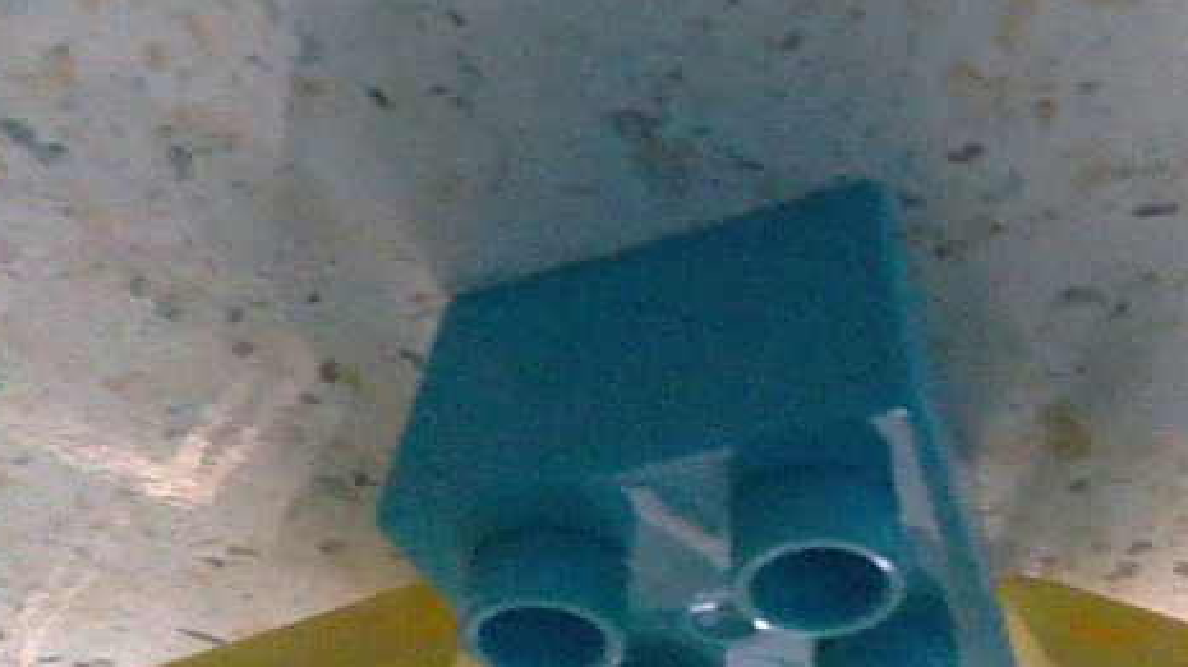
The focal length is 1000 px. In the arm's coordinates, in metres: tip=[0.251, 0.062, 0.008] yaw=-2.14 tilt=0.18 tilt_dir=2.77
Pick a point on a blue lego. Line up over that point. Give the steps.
Blue lego: pixel (673, 484)
Spot straight below the gripper: (756, 606)
Gap right in the picture ≈ -0.005 m
Gap up in the picture ≈ 0.041 m
Picture right, in the arm's axes = (cos(yaw), sin(yaw)) = (cos(-2.14), sin(-2.14)) = (-0.539, -0.842)
Picture up, in the arm's axes = (-sin(yaw), cos(yaw)) = (0.842, -0.539)
Move = gap right × picture right + gap up × picture up = -0.005 × (-0.539, -0.842) + 0.041 × (0.842, -0.539) = (0.037, -0.018) m
Target = tip + move = (0.251, 0.062) + (0.037, -0.018) = (0.288, 0.044) m
Distance to move = √(0.037² + (-0.018)²) = 0.041 m
Lined up before moving (within 0.02 m)? 0.041 ≥ 0.02, so no
